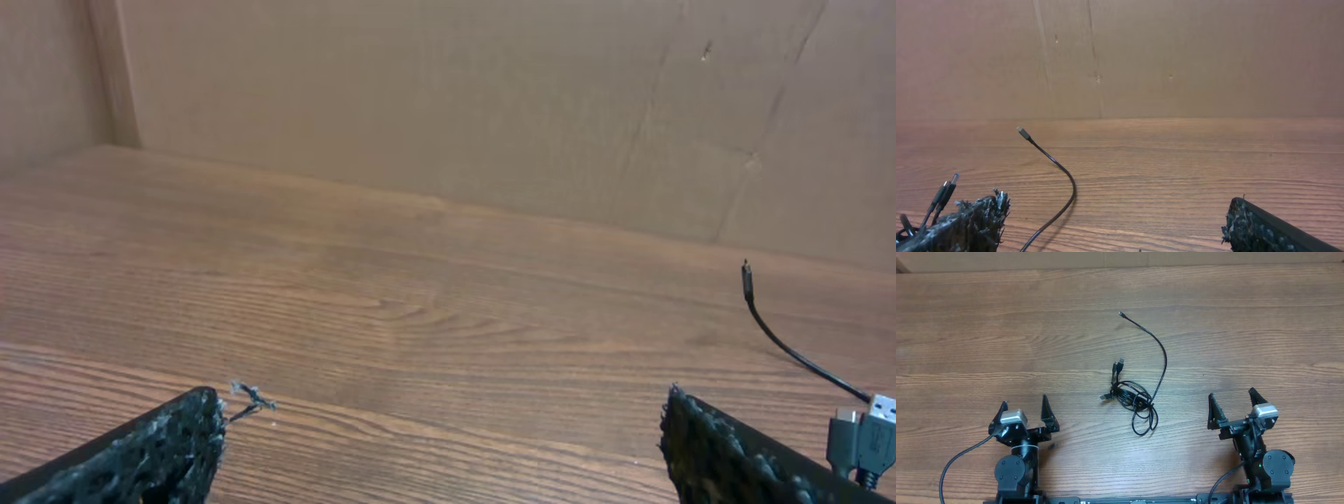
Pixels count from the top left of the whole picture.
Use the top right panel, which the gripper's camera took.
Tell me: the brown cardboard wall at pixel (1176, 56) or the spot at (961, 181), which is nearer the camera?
the spot at (961, 181)
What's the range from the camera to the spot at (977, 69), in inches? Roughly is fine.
26 in
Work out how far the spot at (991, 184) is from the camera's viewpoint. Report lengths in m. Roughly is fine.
0.42 m
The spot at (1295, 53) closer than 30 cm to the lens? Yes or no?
no
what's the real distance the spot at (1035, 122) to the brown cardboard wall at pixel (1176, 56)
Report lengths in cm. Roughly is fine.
44 cm
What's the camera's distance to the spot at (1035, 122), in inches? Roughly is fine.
27 in
